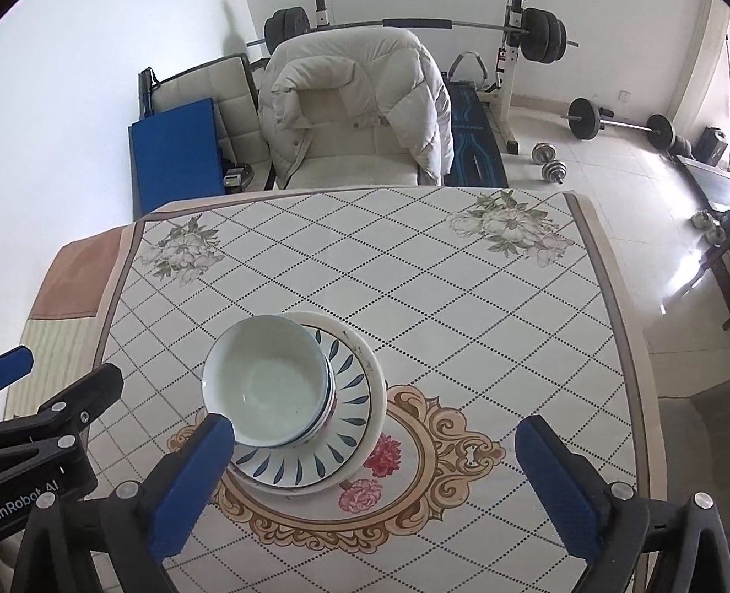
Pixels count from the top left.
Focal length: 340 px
distance camera to the patterned plate seen at (345, 387) (meters) = 0.350
Euclidean distance point (299, 238) to the bowl seen at (266, 380) (meters) = 0.244
camera-to-point (299, 238) distance (meters) = 0.494
z offset point (356, 500) from point (150, 527) (meters) = 0.253
closer to viewer point (279, 205) vs the bowl seen at (266, 380) = bowl seen at (266, 380)
estimated depth of point (375, 523) (meters) = 0.296
point (171, 130) vs point (385, 454) nearer = point (385, 454)
